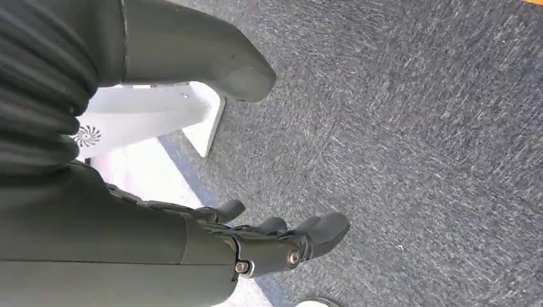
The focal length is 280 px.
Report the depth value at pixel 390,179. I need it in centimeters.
75.8 centimeters

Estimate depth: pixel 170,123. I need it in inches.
47.4 inches

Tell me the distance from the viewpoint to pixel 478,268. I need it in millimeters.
635 millimeters

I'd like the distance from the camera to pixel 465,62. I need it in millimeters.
613 millimeters

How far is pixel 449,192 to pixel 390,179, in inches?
5.6 inches

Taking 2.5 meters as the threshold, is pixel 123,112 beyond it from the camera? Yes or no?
no

